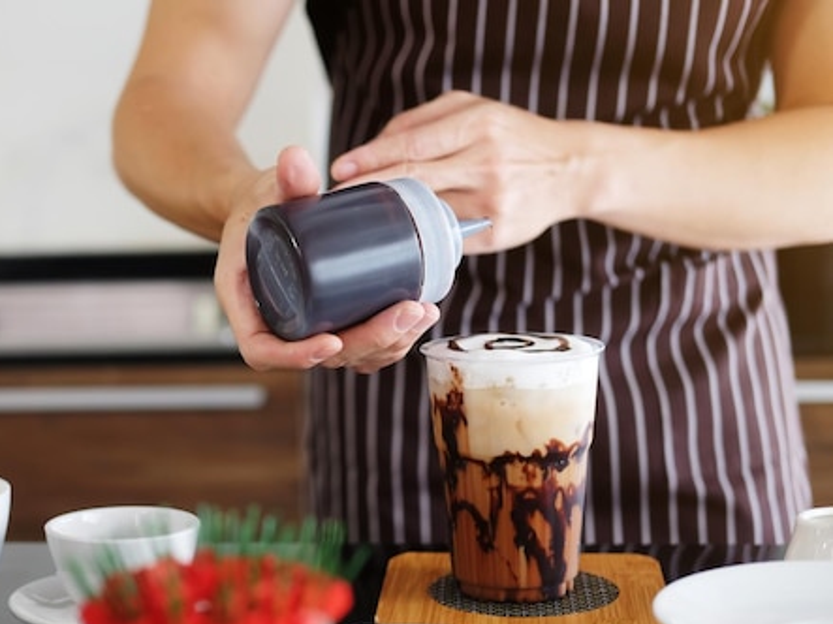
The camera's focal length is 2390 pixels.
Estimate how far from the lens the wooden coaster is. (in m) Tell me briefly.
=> From the viewpoint of this photo, the wooden coaster is 1.2 m away.
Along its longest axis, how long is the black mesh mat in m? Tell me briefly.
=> The longest visible dimension of the black mesh mat is 0.1 m.
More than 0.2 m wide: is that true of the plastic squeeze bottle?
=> No
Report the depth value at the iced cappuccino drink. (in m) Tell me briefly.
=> Looking through the camera, the iced cappuccino drink is about 1.2 m away.
